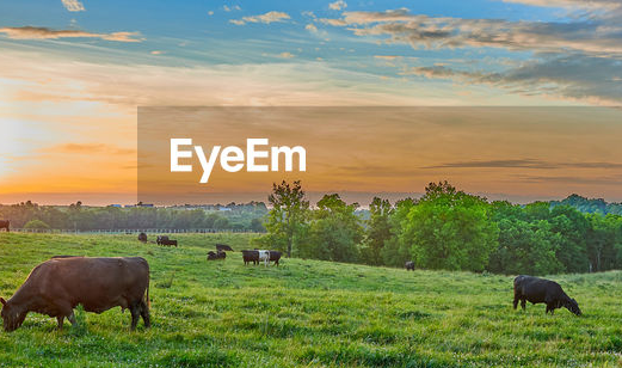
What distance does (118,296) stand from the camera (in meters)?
17.4

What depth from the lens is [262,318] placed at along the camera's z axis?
57.6 ft

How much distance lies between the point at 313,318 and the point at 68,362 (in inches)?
297

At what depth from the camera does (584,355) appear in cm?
1363

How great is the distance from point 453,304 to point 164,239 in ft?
132

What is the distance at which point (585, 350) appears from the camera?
14.3m

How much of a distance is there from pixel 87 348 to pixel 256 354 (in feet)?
11.2

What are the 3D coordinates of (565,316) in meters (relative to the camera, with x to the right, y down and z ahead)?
(7.99, 4.14, 21.27)

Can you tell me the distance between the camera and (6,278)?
26705 millimetres

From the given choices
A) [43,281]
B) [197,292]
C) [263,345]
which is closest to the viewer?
[263,345]

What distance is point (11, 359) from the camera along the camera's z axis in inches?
470

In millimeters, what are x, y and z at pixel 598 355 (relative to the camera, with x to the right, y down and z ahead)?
(5748, 3418, 13515)

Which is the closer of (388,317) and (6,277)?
(388,317)

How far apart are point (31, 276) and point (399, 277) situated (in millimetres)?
28610

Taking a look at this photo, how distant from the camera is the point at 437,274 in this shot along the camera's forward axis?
48.3 metres

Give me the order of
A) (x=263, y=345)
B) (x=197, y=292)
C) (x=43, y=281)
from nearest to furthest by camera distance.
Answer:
1. (x=263, y=345)
2. (x=43, y=281)
3. (x=197, y=292)

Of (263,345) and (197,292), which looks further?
(197,292)

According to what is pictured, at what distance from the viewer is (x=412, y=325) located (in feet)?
57.2

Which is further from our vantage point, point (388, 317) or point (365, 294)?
point (365, 294)

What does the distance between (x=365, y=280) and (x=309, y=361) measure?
92.0 ft

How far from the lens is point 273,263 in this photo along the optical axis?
4711cm

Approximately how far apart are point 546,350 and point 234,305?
10077 mm

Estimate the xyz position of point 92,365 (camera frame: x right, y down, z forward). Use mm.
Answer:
(-3363, 2831, 11317)
